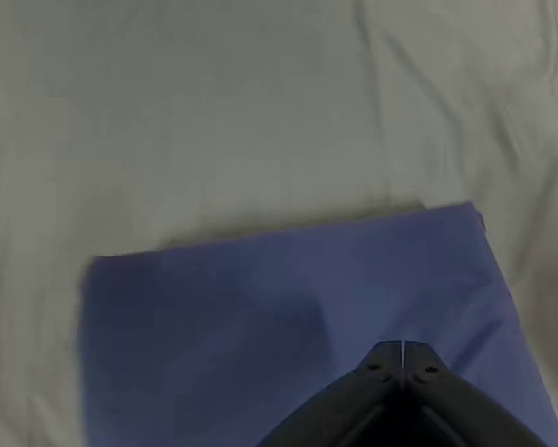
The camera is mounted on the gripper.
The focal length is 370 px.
**Question:** In three-dimensional space, how far apart are the surface at [190, 294] and the surface at [85, 211]?
**Answer:** roughly 99 millimeters

**Question:** What is the distance between the camera and the surface at [384, 299]?
**Answer:** Depth: 195 millimeters.

**Question:** Of the surface at [446, 293] and the surface at [85, 211], which has the smaller depth?
**Answer:** It looks like the surface at [446, 293] is nearer.

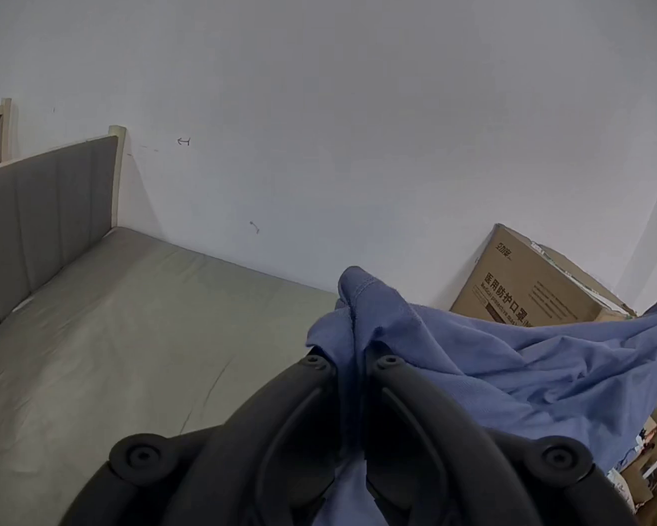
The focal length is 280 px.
**Question:** In three-dimensional space, how far apart are the surface at [374, 102] and the surface at [249, 5]?
**Answer:** roughly 547 millimeters

**Question:** What is the distance between the camera and the surface at [368, 227]?
**Answer:** Depth: 1041 millimeters.

**Question:** Of the surface at [249, 5] and the surface at [264, 259], which has the smaller depth?
**Answer:** It looks like the surface at [249, 5] is nearer.

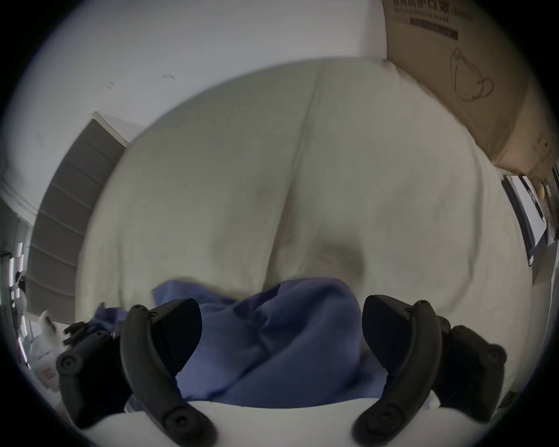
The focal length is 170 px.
**Question:** In three-dimensional space, how far apart are the surface at [338, 195] and the surface at [158, 109]?
**Answer:** roughly 987 millimeters

**Question:** What is the distance between the camera and the surface at [260, 109]?
**Answer:** Depth: 282 millimeters.

**Question:** Of the surface at [338, 195] and the surface at [189, 106], which has the smaller depth?
**Answer:** It looks like the surface at [338, 195] is nearer.

